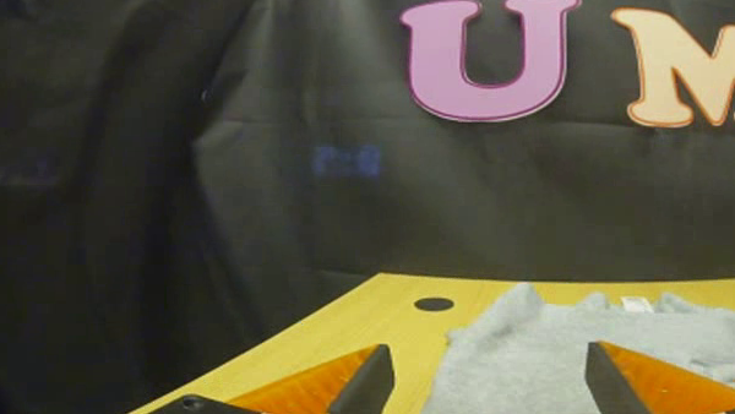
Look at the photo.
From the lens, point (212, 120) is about 30.3 inches away.
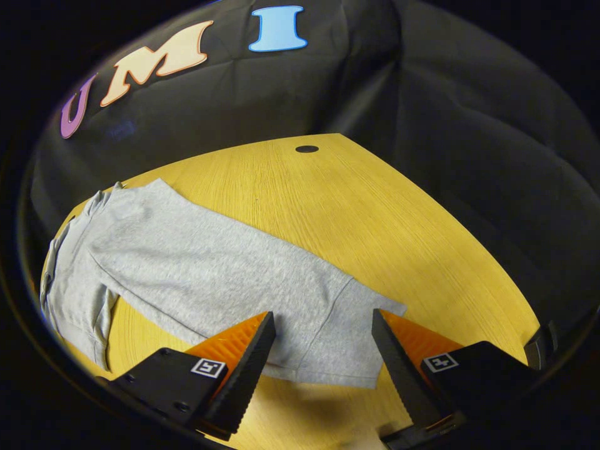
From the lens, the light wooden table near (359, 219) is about 10.5 inches away.
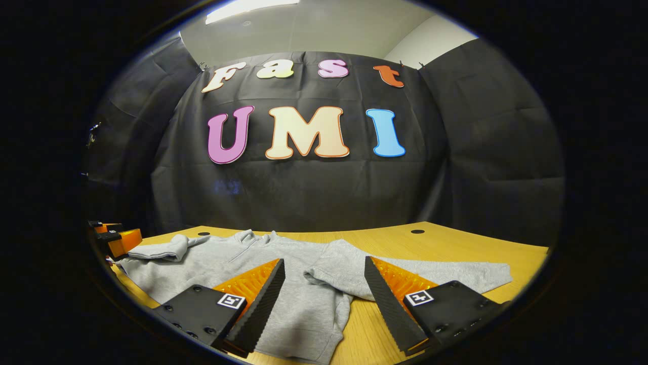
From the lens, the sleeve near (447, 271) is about 7.8 inches away.
